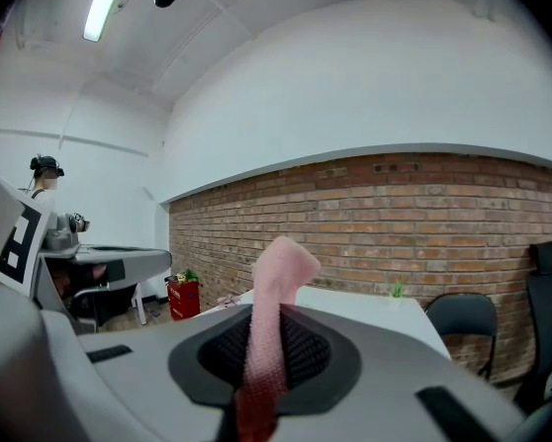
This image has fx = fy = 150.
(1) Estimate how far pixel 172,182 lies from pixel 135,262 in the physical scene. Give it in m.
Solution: roughly 1.810 m
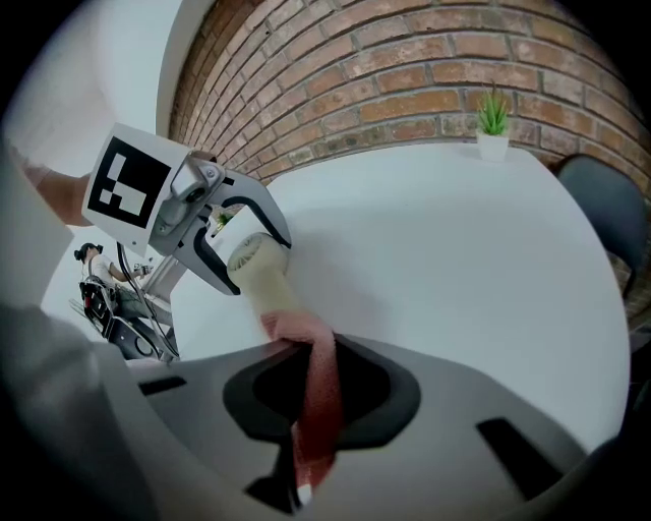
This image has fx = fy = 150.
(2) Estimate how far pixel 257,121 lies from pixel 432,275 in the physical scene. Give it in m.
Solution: roughly 0.674 m
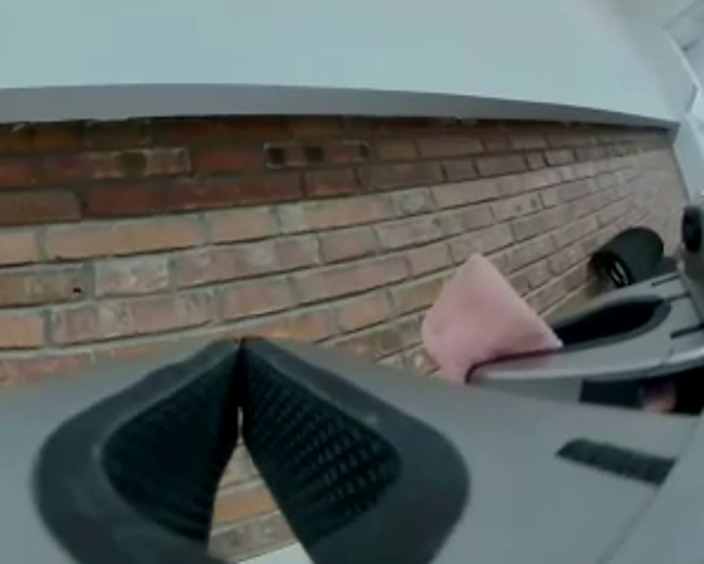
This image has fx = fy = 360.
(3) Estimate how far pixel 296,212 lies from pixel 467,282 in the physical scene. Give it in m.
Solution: roughly 0.440 m
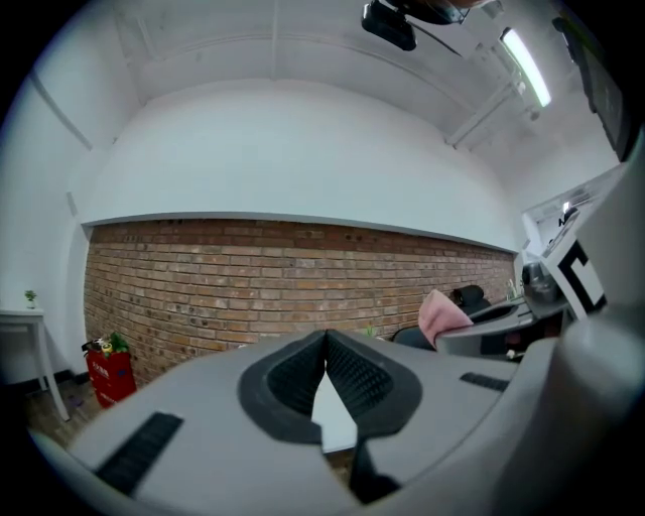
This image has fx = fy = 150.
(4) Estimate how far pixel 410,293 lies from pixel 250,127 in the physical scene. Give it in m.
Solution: roughly 1.600 m
